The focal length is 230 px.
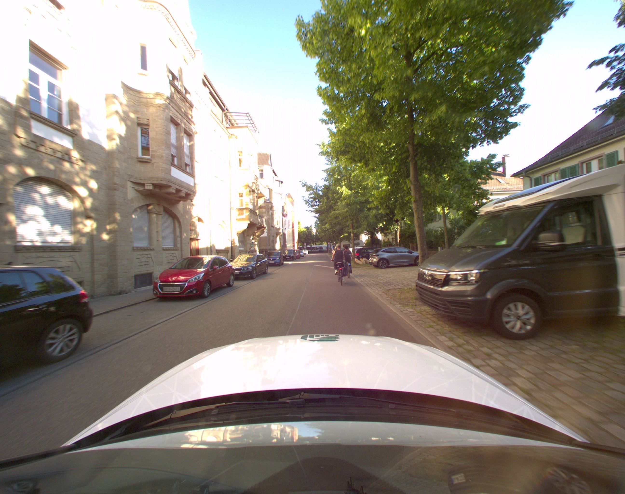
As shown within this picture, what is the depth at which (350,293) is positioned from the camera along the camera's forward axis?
26.8 ft

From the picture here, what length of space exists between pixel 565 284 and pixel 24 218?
40.2 feet

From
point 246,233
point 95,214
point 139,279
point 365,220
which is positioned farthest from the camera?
point 246,233

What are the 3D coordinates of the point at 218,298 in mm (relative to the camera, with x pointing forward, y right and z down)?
(8454, -3570, 1880)

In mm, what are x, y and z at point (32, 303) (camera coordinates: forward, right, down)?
(3264, -3973, 799)

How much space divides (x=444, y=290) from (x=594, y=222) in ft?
8.13

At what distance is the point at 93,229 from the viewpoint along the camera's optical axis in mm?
8086

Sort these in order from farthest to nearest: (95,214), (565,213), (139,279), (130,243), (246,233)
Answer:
(246,233) → (139,279) → (130,243) → (95,214) → (565,213)

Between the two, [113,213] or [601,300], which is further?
[113,213]

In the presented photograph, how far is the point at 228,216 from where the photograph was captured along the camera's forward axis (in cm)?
1990

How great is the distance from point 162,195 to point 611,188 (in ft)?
44.4

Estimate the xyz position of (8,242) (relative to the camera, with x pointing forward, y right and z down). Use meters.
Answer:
(5.89, -7.77, -0.09)

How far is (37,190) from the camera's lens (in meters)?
6.71

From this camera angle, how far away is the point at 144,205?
392 inches

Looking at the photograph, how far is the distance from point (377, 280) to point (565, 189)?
24.6 ft

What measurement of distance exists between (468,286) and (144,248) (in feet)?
39.4

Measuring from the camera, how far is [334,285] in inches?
399

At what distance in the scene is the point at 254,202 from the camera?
910 inches

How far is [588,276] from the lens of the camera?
3.61 meters

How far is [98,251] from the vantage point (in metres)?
8.21

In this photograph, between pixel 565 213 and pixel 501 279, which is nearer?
pixel 501 279

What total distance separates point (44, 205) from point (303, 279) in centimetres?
959

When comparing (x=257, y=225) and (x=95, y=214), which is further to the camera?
(x=257, y=225)
